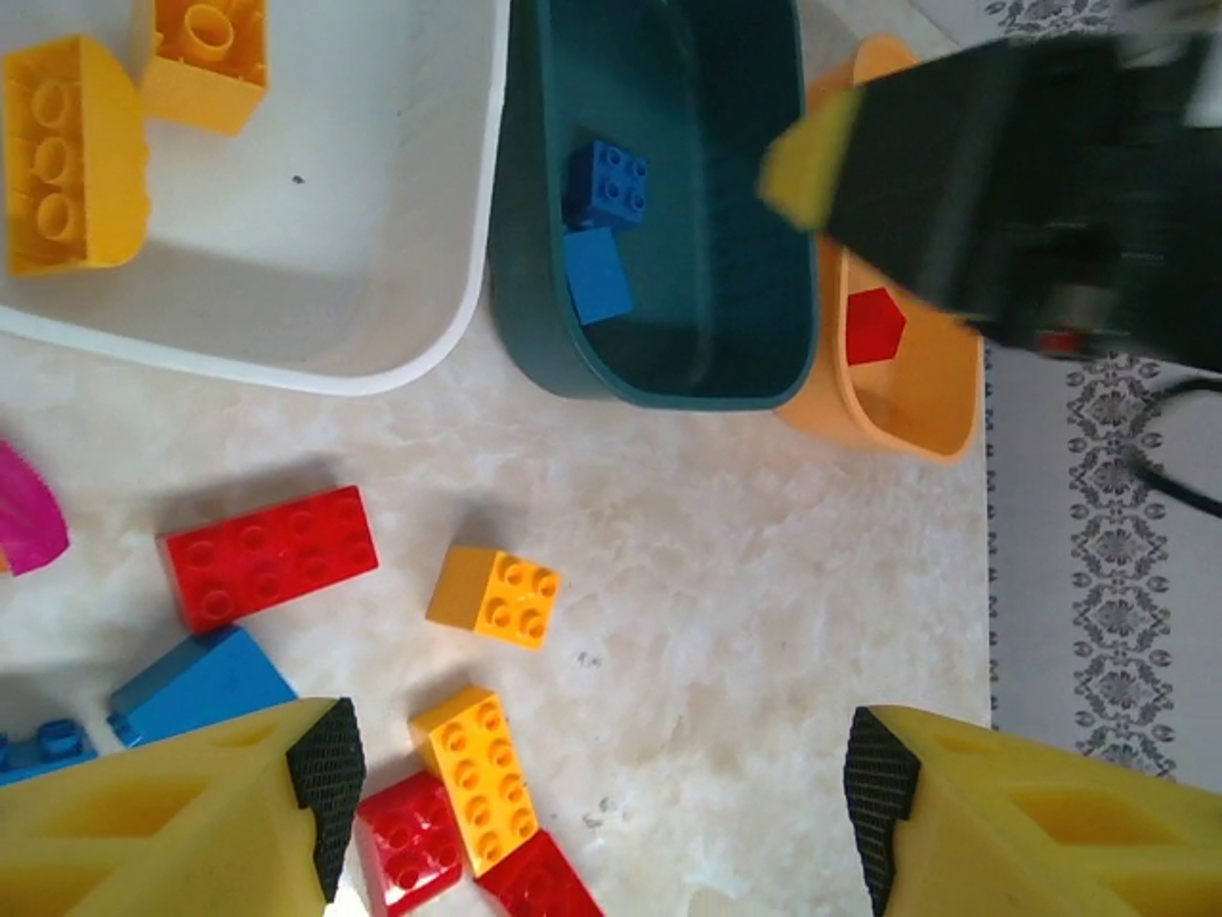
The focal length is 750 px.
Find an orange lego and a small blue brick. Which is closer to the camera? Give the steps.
Orange lego: pixel (464, 740), depth ≈ 28.6 cm
Small blue brick: pixel (214, 679), depth ≈ 22.3 cm
Depths: 22.3 < 28.6
Answer: small blue brick
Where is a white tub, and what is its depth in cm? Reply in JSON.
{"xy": [312, 258], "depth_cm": 27.8}
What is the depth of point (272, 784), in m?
0.071
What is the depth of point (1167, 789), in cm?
6.9
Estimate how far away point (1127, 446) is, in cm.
63.4
